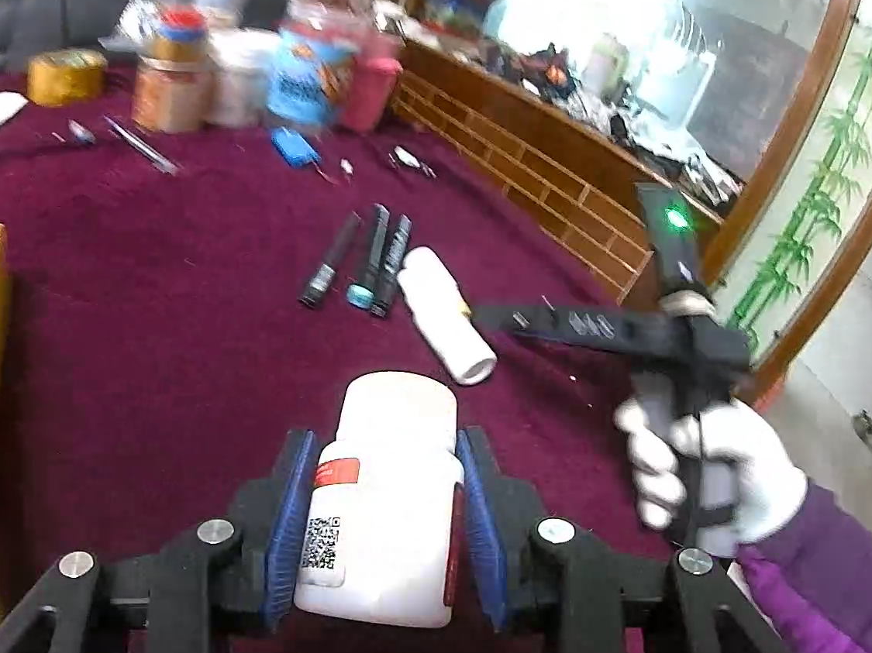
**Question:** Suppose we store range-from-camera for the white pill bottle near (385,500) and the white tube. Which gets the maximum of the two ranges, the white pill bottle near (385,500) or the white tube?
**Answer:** The white tube.

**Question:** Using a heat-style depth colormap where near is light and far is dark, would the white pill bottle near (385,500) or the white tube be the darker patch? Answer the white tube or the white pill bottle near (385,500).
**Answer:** The white tube.

